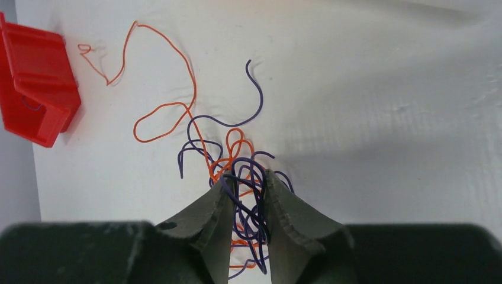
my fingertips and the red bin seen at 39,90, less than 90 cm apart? yes
